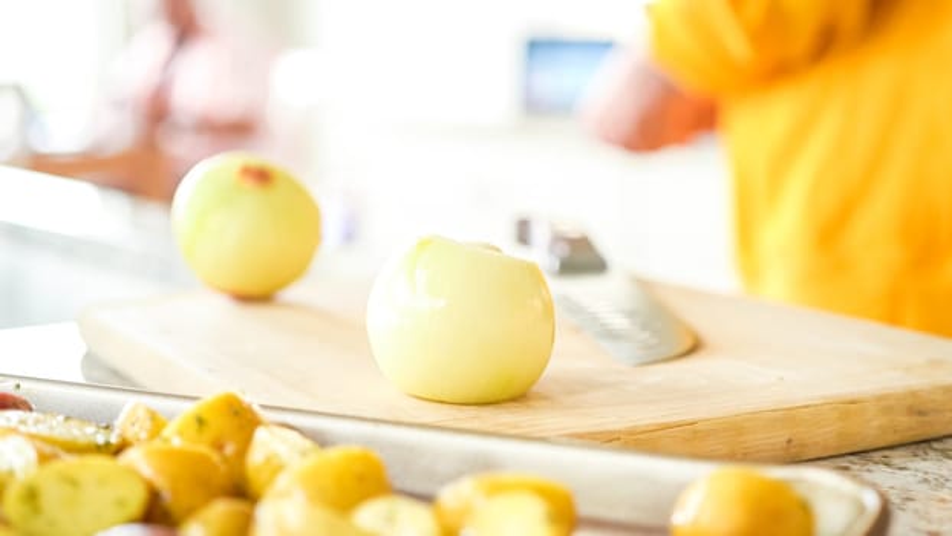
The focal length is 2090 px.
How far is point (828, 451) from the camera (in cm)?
109.8
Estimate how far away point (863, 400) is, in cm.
111.1
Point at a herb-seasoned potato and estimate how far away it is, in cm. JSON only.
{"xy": [334, 477], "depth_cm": 81.6}
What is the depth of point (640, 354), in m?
1.197
